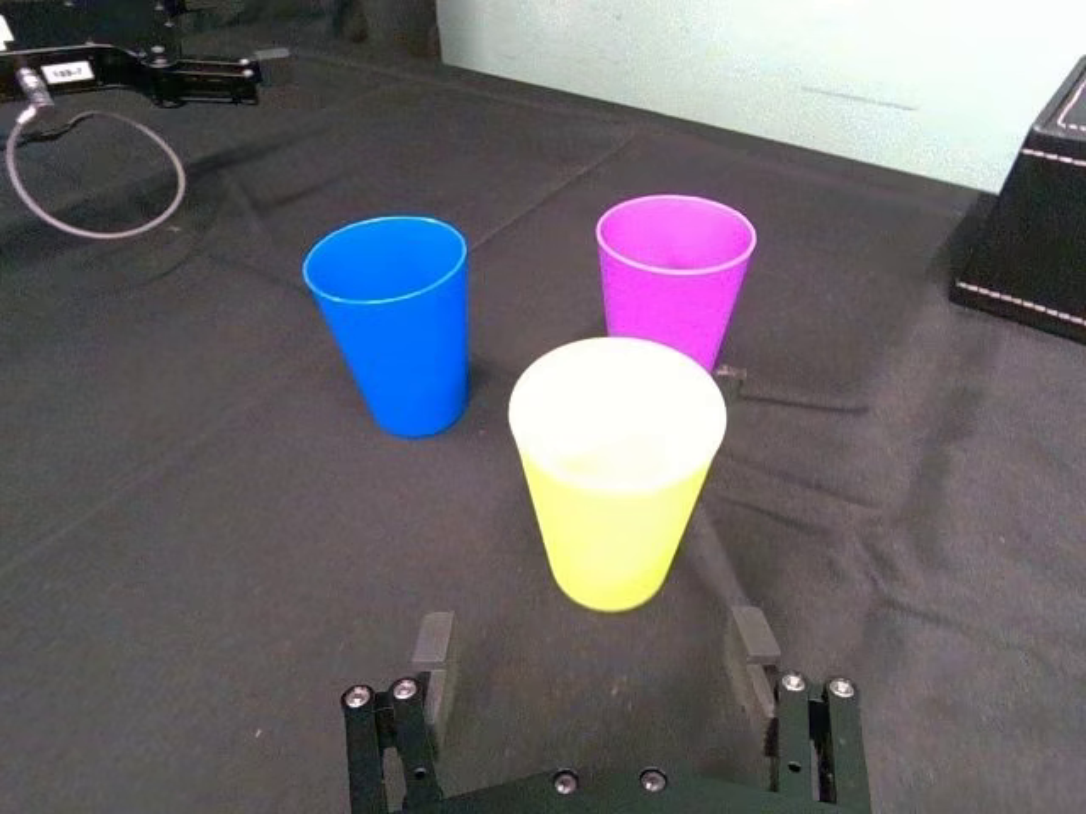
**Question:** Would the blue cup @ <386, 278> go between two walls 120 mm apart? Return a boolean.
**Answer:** true

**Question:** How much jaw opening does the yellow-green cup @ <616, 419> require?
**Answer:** My estimate is 57 mm.

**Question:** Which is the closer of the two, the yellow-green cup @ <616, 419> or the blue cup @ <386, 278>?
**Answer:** Pretty sure it's the yellow-green cup.

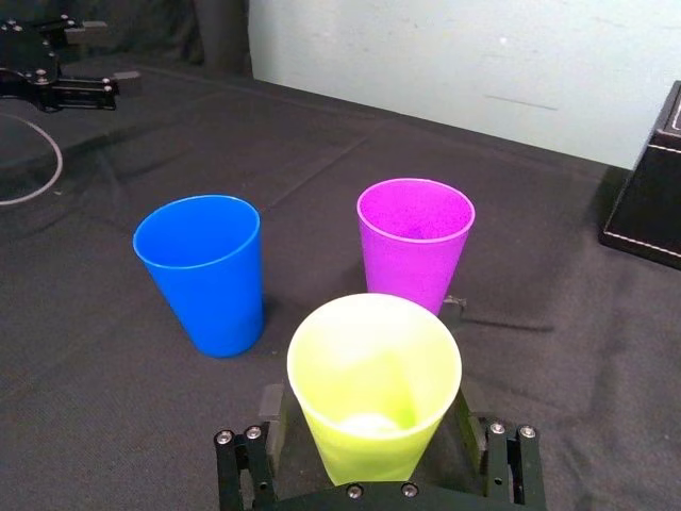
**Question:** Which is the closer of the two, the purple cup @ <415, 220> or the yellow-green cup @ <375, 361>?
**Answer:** Pretty sure it's the yellow-green cup.

